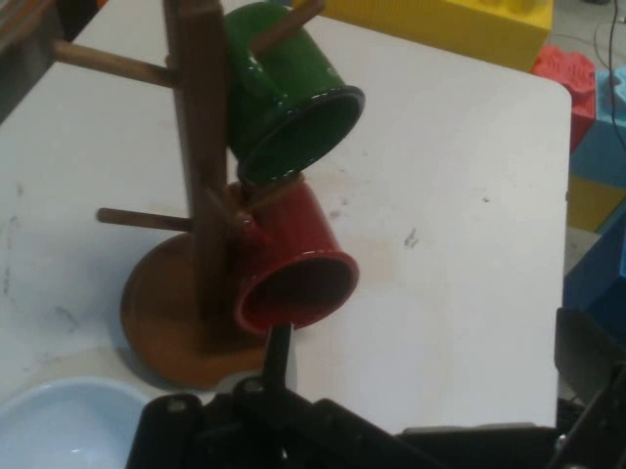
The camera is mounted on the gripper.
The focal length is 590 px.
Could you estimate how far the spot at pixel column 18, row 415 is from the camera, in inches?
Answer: 16.1
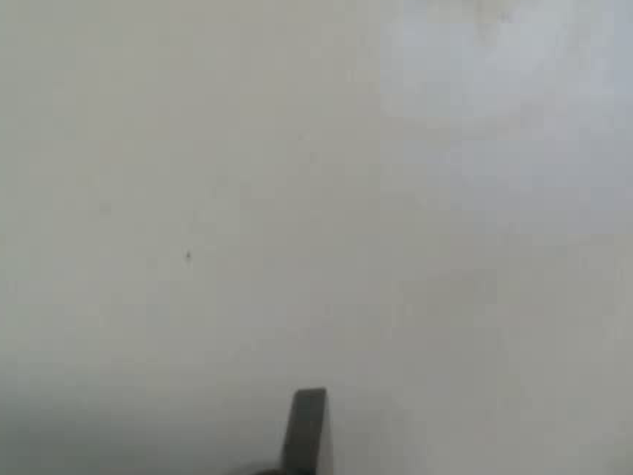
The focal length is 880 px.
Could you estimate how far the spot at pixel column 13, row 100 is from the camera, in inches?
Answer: 14.1
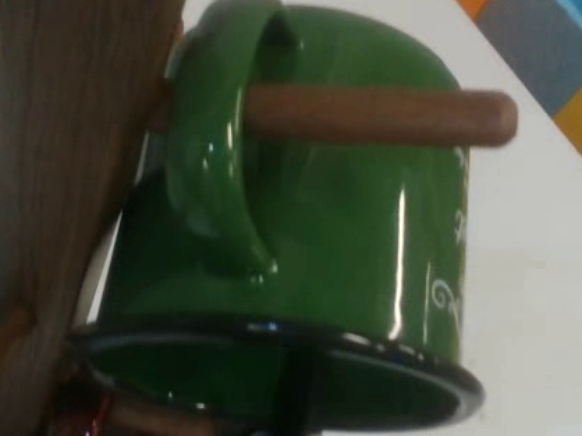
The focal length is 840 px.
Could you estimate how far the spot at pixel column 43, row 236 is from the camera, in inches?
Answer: 6.5
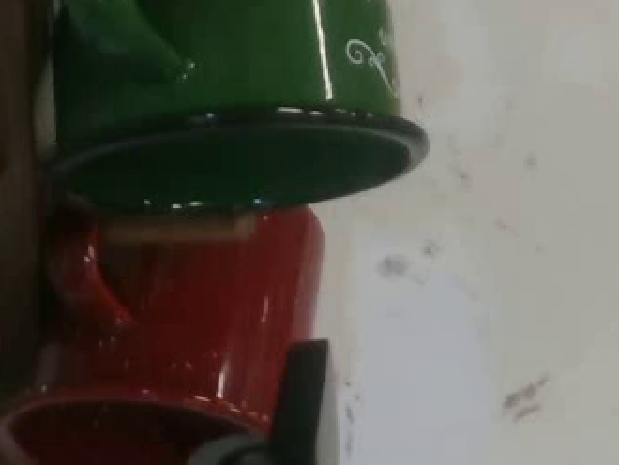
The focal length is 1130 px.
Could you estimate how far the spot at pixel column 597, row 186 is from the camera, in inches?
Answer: 21.4
